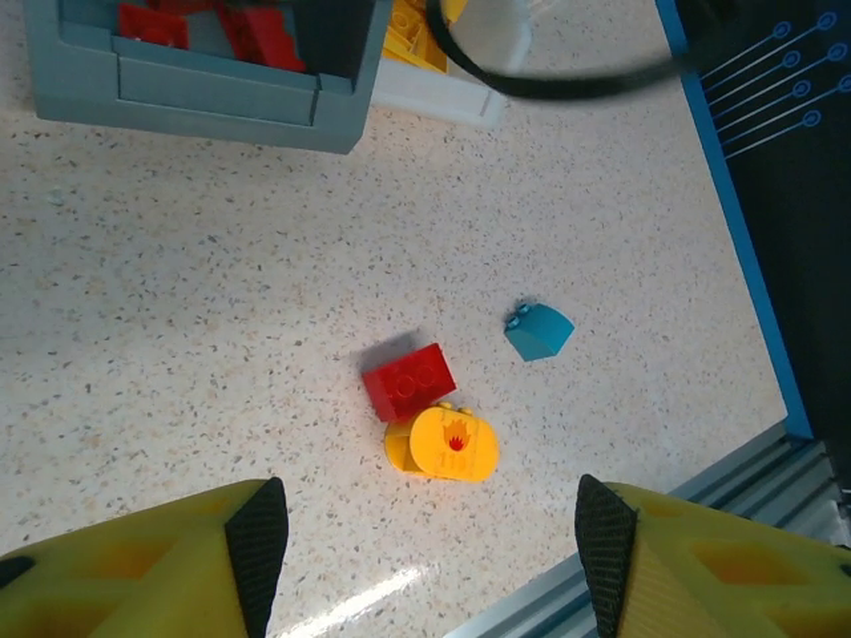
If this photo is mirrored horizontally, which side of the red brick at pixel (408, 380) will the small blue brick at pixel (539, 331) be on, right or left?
left
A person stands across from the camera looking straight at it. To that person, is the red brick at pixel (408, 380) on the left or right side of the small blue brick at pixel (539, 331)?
right
